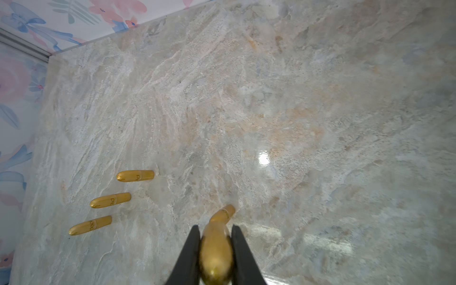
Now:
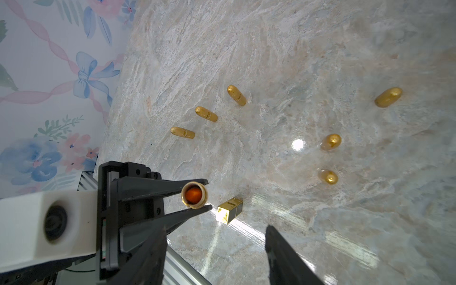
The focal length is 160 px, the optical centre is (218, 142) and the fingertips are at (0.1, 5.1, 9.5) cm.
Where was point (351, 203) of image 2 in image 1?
[263, 272]
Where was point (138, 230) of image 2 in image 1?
out of view
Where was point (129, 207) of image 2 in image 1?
out of view
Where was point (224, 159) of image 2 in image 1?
[143, 243]
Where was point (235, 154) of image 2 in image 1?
[152, 235]
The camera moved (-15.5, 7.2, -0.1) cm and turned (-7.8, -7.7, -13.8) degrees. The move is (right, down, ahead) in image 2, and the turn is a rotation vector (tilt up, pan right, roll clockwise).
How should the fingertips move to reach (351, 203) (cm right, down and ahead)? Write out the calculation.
Match in image 1: (263, 272)
Lens distortion: small
Without the rotation = (263, 272) rotated by (7.8, 7.7, 13.8) degrees = (253, 251)
Disparity in x = 253 - 351 = -98 px
Pixels from centre = 253 - 218 = 35 px
Depth = (focal length * move right - pixels from centre * move ahead) / disparity = (160 * (-15.5) - 35 * (-0.1)) / (-98) = (-2480 - (-3.5)) / (-98) = -2476.5 / (-98) = 25.3 cm
Right of the camera ≈ 21.3 cm
Down from the camera ≈ 9.0 cm
From the fingertips = (right, down, depth) - fingertips = (21.3, 9.0, 25.3) - (0.1, 5.1, 9.5) = (21.2, 3.9, 15.8) cm
Would closing now pinch that exact spot? no
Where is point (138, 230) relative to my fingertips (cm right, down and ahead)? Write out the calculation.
Match in image 1: out of view, so can't triangulate
Depth ≈ 14.5 cm
Right of the camera ≈ -7.2 cm
Down from the camera ≈ 7.4 cm
From the fingertips = (right, down, depth) - fingertips = (-7.2, 7.4, 14.5) - (0.1, 5.1, 9.5) = (-7.3, 2.3, 5.0) cm
Would closing now pinch that exact spot? no
